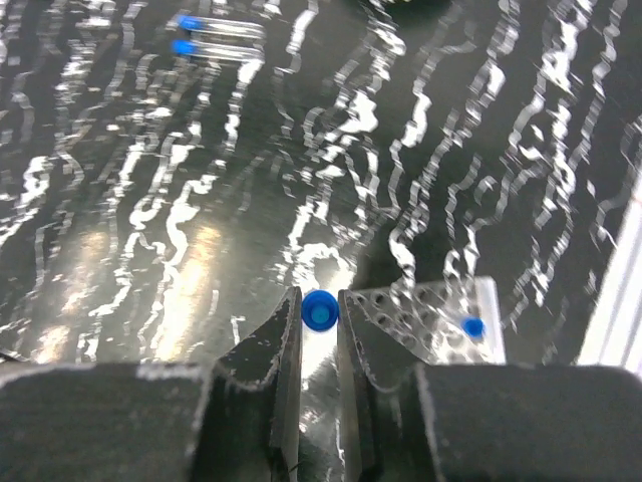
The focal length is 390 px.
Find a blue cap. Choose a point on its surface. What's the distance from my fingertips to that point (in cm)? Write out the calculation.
Where the fingertips would meet: pixel (320, 296), depth ≈ 14.9 cm
Blue cap: pixel (319, 306), depth ≈ 13.4 cm
Forward = object depth − fingertip depth = 13.4 − 14.9 = -1.5 cm
Right of the fingertips ≈ 0.0 cm
Down from the fingertips ≈ 0.1 cm
Total distance = √(forward² + right² + down²) = √((-1.5)² + 0.0² + 0.1²) = 1.5 cm
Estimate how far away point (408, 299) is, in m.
0.363
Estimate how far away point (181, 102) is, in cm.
40.4
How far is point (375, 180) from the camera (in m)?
0.377
